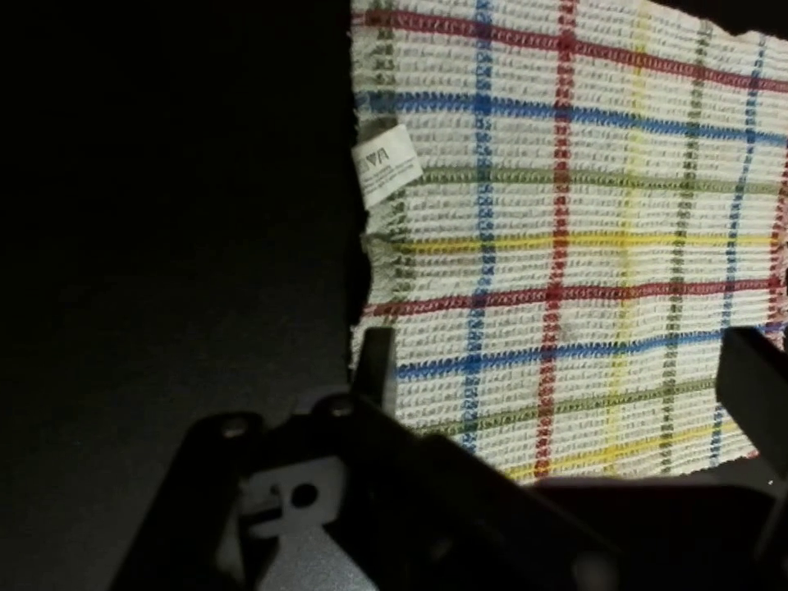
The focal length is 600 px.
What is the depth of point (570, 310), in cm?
29.0
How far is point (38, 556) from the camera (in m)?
0.20
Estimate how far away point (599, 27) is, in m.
0.28
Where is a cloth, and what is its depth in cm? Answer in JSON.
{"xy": [593, 246], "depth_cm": 28.9}
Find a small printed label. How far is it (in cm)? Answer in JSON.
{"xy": [387, 164], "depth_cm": 23.1}
